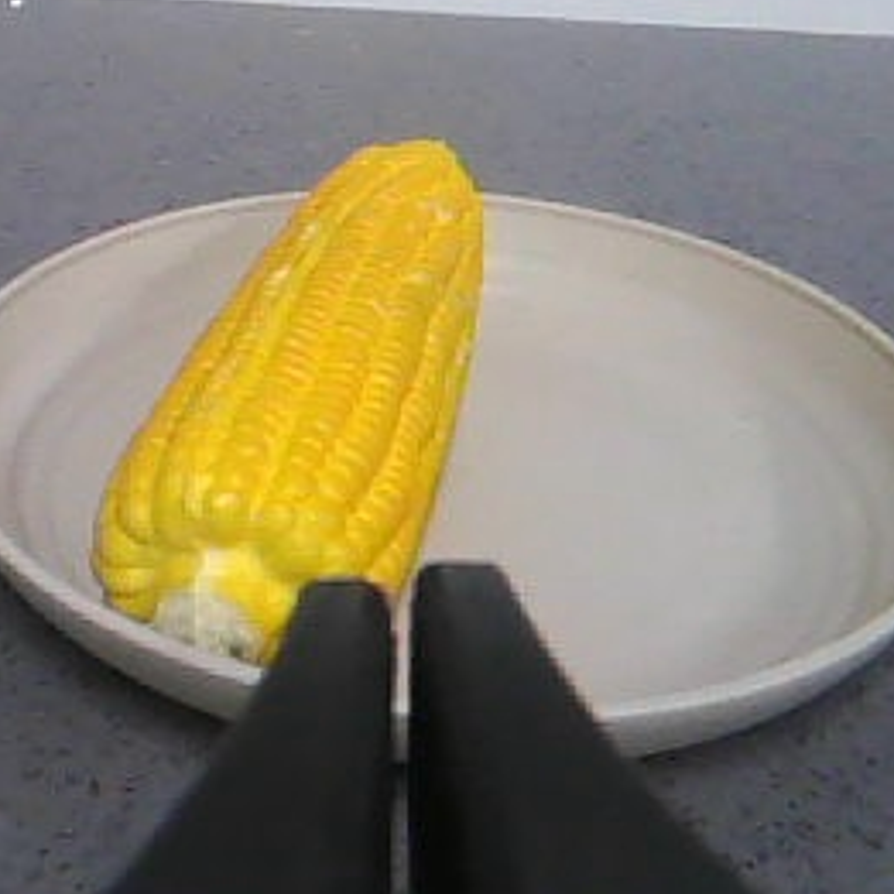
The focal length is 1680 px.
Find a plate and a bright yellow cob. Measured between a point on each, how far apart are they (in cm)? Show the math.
Plate: pixel (714, 481), depth ~ 31.9 cm
Bright yellow cob: pixel (279, 467), depth ~ 26.9 cm
Offset in the image plane ~ 8.0 cm
Depth offset = 31.9 - 26.9 = 5.0 cm
Distance = sqrt(offset in the image plane**2 + depth offset**2) = sqrt(8.0**2 + 5.0**2) = 9.4 cm
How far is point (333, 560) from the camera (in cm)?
26.1
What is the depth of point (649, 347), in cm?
36.2
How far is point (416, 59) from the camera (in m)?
0.574
